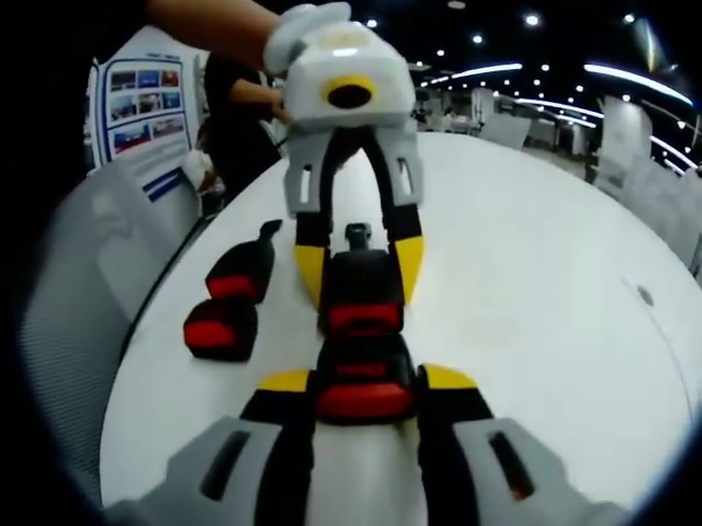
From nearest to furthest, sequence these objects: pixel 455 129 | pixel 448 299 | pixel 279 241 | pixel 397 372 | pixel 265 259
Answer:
pixel 397 372 < pixel 448 299 < pixel 265 259 < pixel 279 241 < pixel 455 129

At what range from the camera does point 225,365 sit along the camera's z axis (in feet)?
0.436

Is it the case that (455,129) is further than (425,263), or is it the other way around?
(455,129)

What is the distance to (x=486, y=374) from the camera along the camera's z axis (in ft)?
0.384

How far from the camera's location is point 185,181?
55.46 inches

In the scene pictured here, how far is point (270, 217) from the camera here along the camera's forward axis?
31.9 cm

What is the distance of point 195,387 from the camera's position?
116mm

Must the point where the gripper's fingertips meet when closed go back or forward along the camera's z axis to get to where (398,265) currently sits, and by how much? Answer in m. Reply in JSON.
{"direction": "forward", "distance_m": 0.032}

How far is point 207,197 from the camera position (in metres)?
1.474

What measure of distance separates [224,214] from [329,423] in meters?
0.391

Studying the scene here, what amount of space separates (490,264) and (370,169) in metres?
0.391

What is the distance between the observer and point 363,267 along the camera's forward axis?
156 millimetres

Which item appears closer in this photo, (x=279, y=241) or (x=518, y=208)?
(x=279, y=241)

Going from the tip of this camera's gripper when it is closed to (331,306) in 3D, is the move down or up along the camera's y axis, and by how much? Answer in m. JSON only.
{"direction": "up", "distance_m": 0.041}

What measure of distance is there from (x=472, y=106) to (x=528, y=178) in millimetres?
5666

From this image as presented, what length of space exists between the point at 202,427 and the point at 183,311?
0.123 meters

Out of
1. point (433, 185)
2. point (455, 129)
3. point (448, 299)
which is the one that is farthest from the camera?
point (455, 129)

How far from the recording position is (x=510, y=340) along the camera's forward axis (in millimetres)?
133

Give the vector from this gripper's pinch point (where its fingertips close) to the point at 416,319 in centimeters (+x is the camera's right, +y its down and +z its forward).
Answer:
(3.7, -2.6, 3.3)

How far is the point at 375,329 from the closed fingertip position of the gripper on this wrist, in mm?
28

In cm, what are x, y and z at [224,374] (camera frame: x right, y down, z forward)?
(-9.2, 7.2, 12.7)

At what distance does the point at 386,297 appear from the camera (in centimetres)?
13.1

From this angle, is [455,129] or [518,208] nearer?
[518,208]

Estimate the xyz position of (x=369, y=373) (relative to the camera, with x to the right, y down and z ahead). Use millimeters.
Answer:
(5, 50, 102)

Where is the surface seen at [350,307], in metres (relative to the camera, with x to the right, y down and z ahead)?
(-0.005, 0.021, 0.127)

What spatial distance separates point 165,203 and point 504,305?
1.956 metres

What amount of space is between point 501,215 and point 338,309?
289mm
